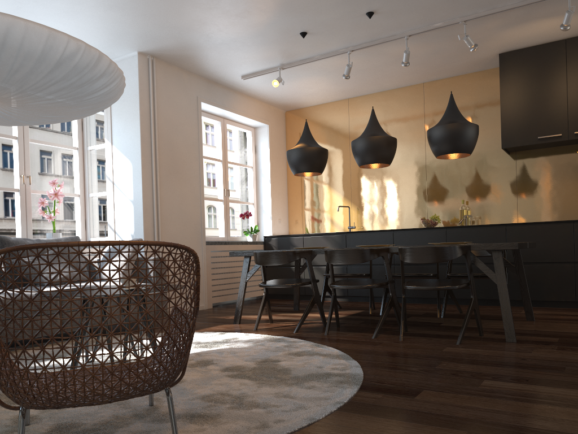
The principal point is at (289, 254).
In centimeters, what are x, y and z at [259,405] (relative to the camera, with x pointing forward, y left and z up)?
(216, 13, -65)

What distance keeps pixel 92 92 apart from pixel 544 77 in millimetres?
4755

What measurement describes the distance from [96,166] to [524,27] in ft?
95.5

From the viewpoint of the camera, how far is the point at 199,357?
315 centimetres

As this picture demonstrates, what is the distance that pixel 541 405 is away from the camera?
2063 millimetres

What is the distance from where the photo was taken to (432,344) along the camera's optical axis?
341cm

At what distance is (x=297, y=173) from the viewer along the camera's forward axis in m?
5.02

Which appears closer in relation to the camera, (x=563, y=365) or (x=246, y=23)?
(x=563, y=365)

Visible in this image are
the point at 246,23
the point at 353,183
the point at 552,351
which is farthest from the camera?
the point at 353,183

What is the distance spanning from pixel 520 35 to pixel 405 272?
2758mm

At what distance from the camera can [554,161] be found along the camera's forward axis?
569cm

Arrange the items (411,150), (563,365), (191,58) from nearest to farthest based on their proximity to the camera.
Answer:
1. (563,365)
2. (191,58)
3. (411,150)

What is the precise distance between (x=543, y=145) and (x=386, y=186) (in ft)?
6.43

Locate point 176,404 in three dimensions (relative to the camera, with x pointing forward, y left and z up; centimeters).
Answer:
(220, 50, -66)

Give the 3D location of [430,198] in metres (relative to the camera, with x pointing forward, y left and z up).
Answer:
(6.46, -1.83, 0.73)

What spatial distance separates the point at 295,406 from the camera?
2.13m

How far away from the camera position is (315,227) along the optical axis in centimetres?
737

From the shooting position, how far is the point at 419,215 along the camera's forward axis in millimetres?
6534

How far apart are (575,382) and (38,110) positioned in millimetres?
3023

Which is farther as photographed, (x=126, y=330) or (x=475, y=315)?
(x=475, y=315)

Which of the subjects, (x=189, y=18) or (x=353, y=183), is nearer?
(x=189, y=18)

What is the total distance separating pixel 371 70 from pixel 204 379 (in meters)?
4.63

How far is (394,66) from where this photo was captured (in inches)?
230
